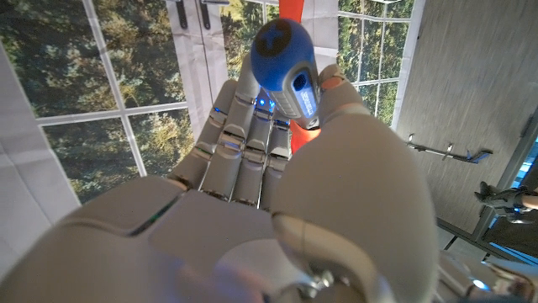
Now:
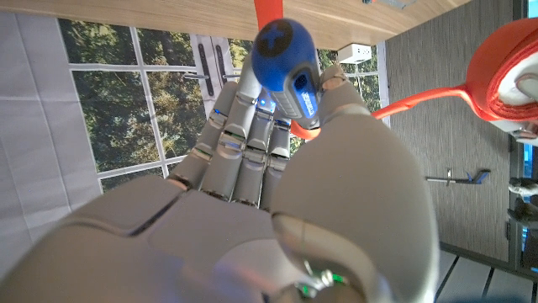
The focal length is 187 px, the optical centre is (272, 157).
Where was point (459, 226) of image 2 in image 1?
[440, 198]
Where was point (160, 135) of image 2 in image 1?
[115, 77]
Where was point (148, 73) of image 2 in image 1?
out of view
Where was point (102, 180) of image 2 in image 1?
[45, 127]
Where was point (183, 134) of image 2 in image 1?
[147, 78]
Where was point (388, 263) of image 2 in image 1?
on the gripper
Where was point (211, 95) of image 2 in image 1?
[184, 28]
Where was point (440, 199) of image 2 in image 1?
[432, 170]
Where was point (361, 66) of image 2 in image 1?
[391, 8]
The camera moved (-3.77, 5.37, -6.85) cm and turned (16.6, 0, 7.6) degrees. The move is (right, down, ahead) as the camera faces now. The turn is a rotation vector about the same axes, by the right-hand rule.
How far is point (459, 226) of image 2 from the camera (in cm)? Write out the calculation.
Match in image 1: (440, 198)
Lens distortion: small
Without the rotation = (440, 198) rotated by (-16.6, 0, -7.6) degrees = (464, 234)
Shift in y = 234 - 226 = 8 px, too small to triangulate
Depth by eye ≈ 162.8 cm
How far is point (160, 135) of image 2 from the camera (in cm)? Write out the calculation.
Match in image 1: (115, 77)
Lens distortion: small
Without the rotation = (115, 77) rotated by (-16.6, 0, -7.6) degrees = (119, 155)
Shift in x = 119 - 160 = -41 px
Pixels from centre = 119 - 272 = -153 px
Depth = (focal length * move right - pixels from centre * move ahead) / shift = (187 * (-3.77) - (-153) * (-6.85)) / (-41) = (-704.99 - 1048.05) / (-41) = -1753.04 / (-41) = 42.8 cm
